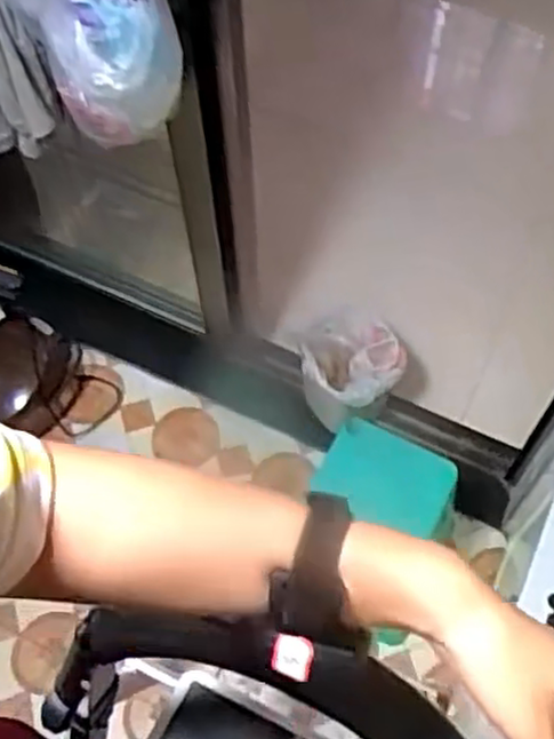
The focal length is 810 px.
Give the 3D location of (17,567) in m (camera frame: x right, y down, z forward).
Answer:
(-0.111, 0.086, 0.368)

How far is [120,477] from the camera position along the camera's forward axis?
1.279 feet

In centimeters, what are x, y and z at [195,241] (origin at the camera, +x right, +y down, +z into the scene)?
(-19.4, -31.5, 202.0)

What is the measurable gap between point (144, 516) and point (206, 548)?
1.28 inches

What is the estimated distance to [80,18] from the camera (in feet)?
3.961

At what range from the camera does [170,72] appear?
126.1 cm

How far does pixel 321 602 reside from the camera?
0.392m

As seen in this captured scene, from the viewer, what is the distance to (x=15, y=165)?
6.499 ft

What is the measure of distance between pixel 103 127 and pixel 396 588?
109.0cm

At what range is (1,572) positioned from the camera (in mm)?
361

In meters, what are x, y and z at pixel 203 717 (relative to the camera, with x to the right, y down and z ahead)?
(-0.076, 0.377, 0.901)

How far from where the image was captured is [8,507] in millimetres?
356

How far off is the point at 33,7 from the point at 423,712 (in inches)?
45.50

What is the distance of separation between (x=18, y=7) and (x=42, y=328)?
959 millimetres

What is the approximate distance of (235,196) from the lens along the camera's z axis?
1859mm

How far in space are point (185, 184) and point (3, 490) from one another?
1562 millimetres

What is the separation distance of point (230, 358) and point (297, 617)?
1.885 meters

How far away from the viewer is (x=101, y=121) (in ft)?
4.224
